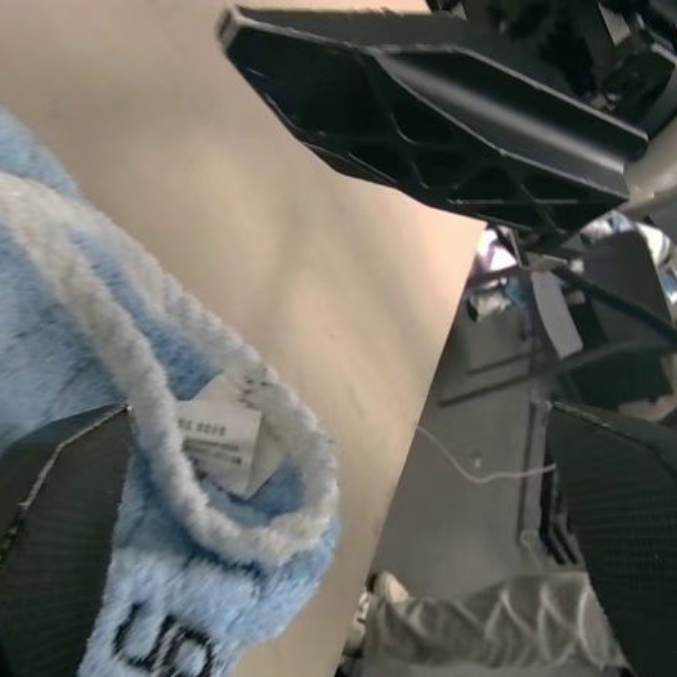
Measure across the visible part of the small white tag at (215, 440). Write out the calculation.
True size ~ 1.6 cm
Opposite edges: (209, 479), (221, 403)
Size in pixels = sqrt((221 - 209)**2 + (479 - 403)**2) = 77 px
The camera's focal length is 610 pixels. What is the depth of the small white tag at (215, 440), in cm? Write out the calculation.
Distance from the camera = focal length * true size / size in pixels = 610 * 1.6 / 77 = 12.7 cm
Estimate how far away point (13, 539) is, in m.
0.062
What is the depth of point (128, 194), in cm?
16.0
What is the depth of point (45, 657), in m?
0.068
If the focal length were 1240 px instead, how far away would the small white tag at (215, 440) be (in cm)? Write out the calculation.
Distance from the camera = focal length * true size / size in pixels = 1240 * 1.6 / 77 = 25.8 cm
